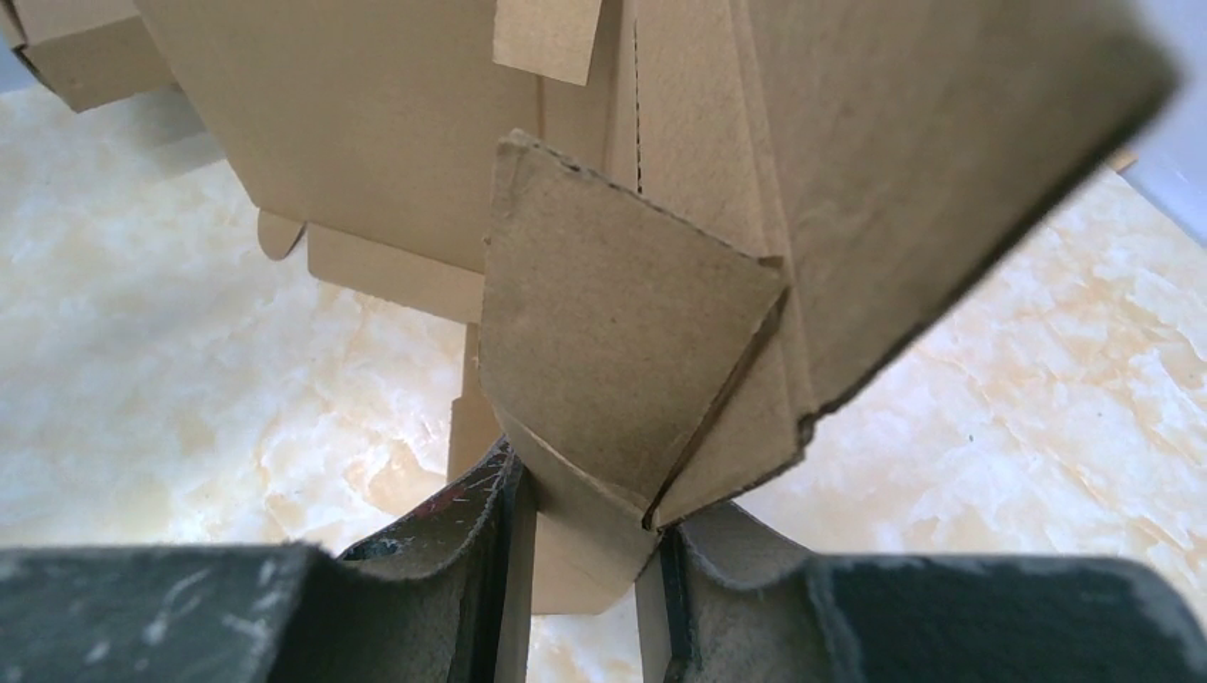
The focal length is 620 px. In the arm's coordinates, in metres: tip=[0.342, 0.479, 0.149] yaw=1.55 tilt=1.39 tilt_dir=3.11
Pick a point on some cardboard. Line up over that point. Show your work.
Cardboard: at (81, 43)
Where the gripper would land: (567, 545)
Offset right in the image ≈ -0.220 m
Offset up in the image ≈ 0.186 m
Image right, in the arm's axes = (cos(yaw), sin(yaw)) = (cos(1.55), sin(1.55)) = (0.021, 1.000)
Image up, in the arm's axes = (-sin(yaw), cos(yaw)) = (-1.000, 0.021)
Move = offset right × image right + offset up × image up = -0.220 × (0.021, 1.000) + 0.186 × (-1.000, 0.021) = (-0.191, -0.216) m
New position = tip + move = (0.342, 0.479) + (-0.191, -0.216) = (0.151, 0.263) m
Distance to move = √((-0.191)² + (-0.216)²) = 0.288 m
Lined up to begin with (within 0.02 m)? 0.288 ≥ 0.02, so no
